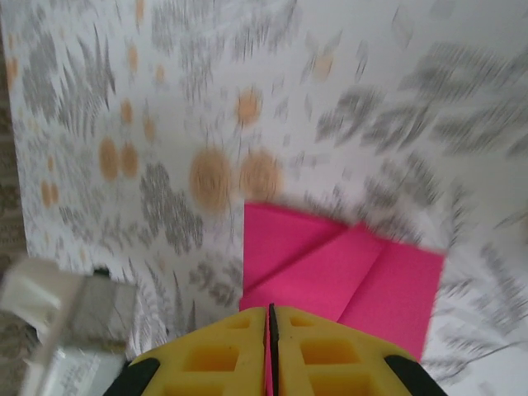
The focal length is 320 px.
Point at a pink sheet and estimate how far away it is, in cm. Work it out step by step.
Pixel: (327, 268)
Edge pixels: (244, 251), (433, 303)
Size in pixels = √((433 − 244)² + (303 − 251)²) = 196 px
Real size ≈ 9.8 cm
Distance from the camera = focal length × real size / size in pixels = 320 × 9.8 / 196 = 16.0 cm
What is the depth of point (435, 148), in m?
0.116
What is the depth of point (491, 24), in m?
0.101
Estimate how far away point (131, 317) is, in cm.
13.1
